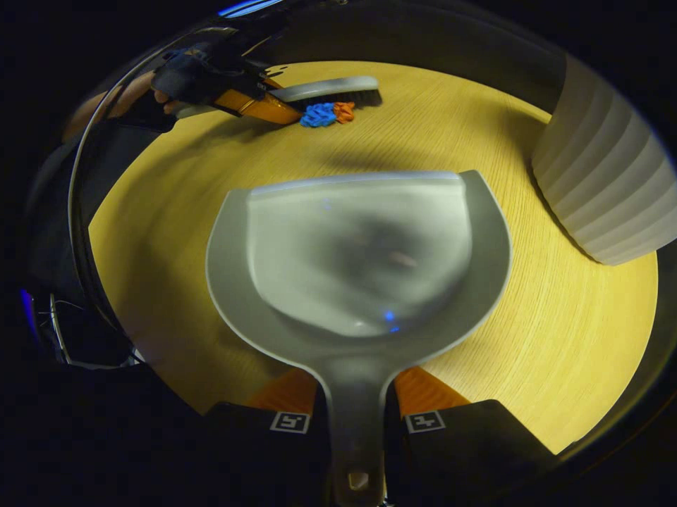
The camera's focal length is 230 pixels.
I need to know if the point at (498, 339) is closer than 7.5 inches to the camera. (Y/N) Y
Which is the closer of the two, the point at (281, 211) or the point at (266, 177)? the point at (281, 211)
How much farther off is the point at (191, 213) than the point at (330, 310)? Report lengths in inches. 2.6 inches
Camera distance of the point at (252, 260)? Report lengths in inches. 6.8 inches
Is the point at (331, 157) nearer than 3 inches to the camera or not? (Y/N) N
